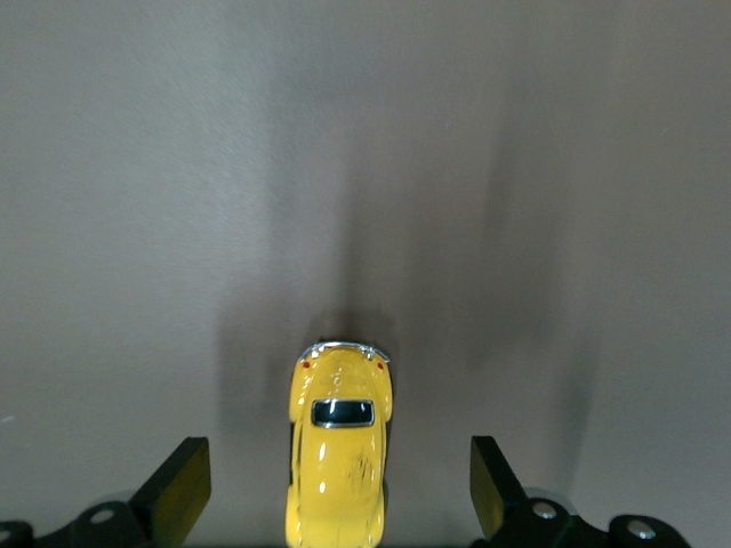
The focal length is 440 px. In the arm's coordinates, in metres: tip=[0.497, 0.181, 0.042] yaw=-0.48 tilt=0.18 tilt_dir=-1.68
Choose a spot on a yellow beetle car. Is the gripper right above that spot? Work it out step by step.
Yellow beetle car: pixel (340, 396)
Where the gripper would land: (340, 431)
Gap right in the picture ≈ 0.001 m
Gap up in the picture ≈ 0.012 m
Picture right, in the arm's axes = (cos(yaw), sin(yaw)) = (cos(-0.48), sin(-0.48)) = (0.887, -0.462)
Picture up, in the arm's axes = (-sin(yaw), cos(yaw)) = (0.462, 0.887)
Move = gap right × picture right + gap up × picture up = 0.001 × (0.887, -0.462) + 0.012 × (0.462, 0.887) = (0.006, 0.010) m
Target = tip + move = (0.497, 0.181) + (0.006, 0.010) = (0.503, 0.191) m
Distance to move = √(0.006² + 0.010²) = 0.012 m
Lined up (within 0.02 m)? 0.012 < 0.02, so yes
